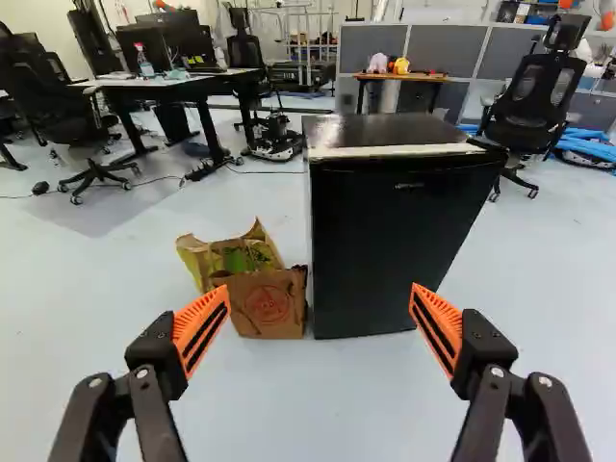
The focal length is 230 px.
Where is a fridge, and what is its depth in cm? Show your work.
Pixel: (395, 231)
Edge pixels: (310, 226), (473, 223)
Span in the image = sqrt((473 - 310)^2 + (226 - 223)^2) = 163 px
Actual span: about 45.2 cm
Depth = focal length * actual span / span in the image = 230 * 45.2 / 163 = 63.8 cm
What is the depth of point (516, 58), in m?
2.469
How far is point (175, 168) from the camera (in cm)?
234.9
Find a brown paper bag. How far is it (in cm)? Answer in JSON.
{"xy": [265, 300], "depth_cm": 92.3}
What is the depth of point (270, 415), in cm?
78.3
